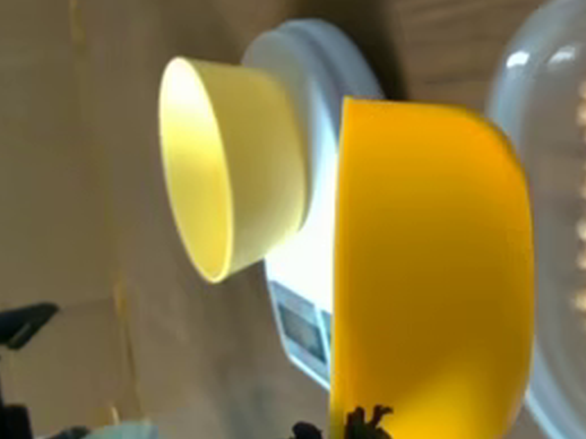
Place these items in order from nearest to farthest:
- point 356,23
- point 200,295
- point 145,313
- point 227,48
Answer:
point 356,23 < point 227,48 < point 200,295 < point 145,313

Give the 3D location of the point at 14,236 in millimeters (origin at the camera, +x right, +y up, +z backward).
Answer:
(-412, -26, -1098)

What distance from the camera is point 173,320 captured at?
2.872 feet

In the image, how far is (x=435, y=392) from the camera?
0.106 meters

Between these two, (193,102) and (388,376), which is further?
(193,102)

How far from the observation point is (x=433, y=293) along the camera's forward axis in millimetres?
107

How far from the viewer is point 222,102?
1.137 feet

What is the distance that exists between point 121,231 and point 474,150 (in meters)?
1.010

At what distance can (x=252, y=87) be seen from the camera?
1.192ft

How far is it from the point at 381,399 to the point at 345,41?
28.2 cm

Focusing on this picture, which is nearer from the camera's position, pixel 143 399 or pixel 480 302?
pixel 480 302

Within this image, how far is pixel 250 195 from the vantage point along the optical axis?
34.4 centimetres

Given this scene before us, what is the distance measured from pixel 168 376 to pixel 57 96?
0.451 metres

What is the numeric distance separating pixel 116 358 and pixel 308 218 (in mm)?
891

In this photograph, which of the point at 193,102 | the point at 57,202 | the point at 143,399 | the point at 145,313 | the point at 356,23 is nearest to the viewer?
the point at 356,23

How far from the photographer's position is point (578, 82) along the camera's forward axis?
0.173 m

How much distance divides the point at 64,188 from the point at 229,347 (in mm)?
540

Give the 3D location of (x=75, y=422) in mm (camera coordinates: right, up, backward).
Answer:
(-348, -325, -1180)

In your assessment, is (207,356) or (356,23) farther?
(207,356)

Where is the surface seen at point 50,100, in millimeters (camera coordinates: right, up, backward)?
(-357, 175, -1096)

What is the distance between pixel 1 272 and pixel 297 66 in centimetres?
87.3

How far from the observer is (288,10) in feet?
1.453

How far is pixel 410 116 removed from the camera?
0.119 meters
